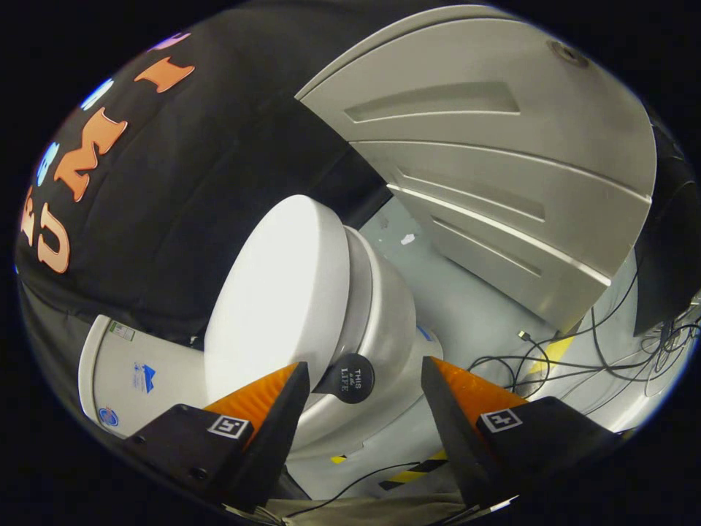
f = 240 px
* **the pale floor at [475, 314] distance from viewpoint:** 46 centimeters.
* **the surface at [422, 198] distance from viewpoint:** 36 centimeters.
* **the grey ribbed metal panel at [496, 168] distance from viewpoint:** 17 centimeters.
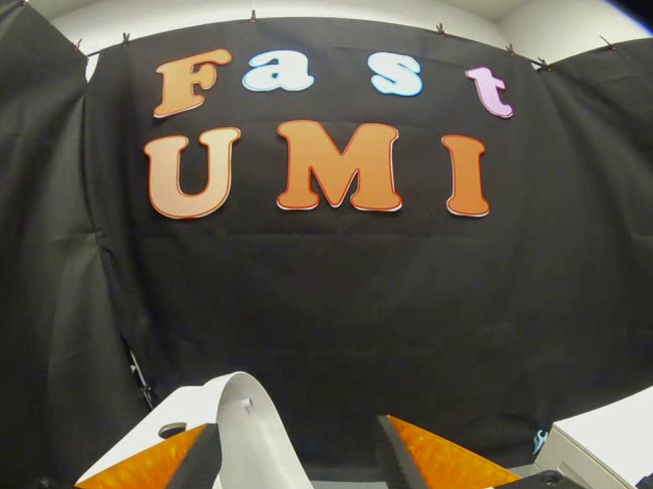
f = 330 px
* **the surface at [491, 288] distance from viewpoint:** 107 centimeters.
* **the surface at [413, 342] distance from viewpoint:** 104 centimeters.
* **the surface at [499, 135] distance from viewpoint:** 115 centimeters.
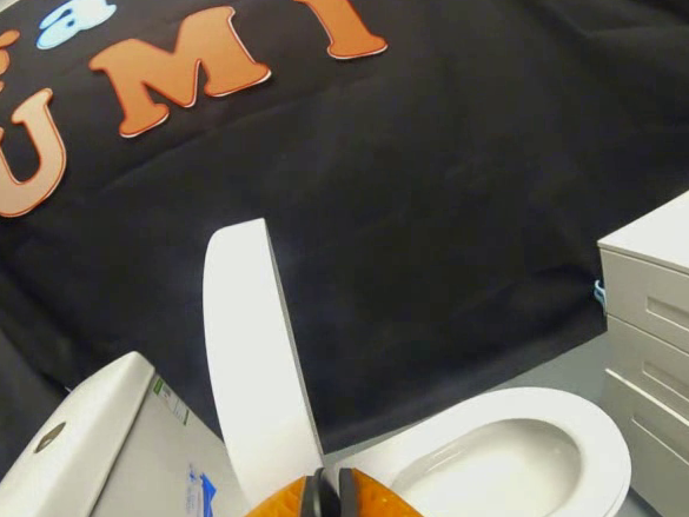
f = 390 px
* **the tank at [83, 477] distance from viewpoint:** 20 centimeters.
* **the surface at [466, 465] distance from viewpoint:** 51 centimeters.
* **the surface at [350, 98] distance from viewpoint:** 94 centimeters.
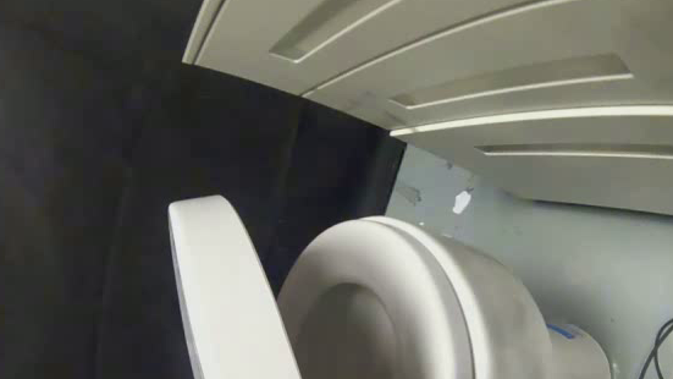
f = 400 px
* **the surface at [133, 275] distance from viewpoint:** 86 centimeters.
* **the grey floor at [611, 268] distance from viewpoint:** 44 centimeters.
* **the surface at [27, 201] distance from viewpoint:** 73 centimeters.
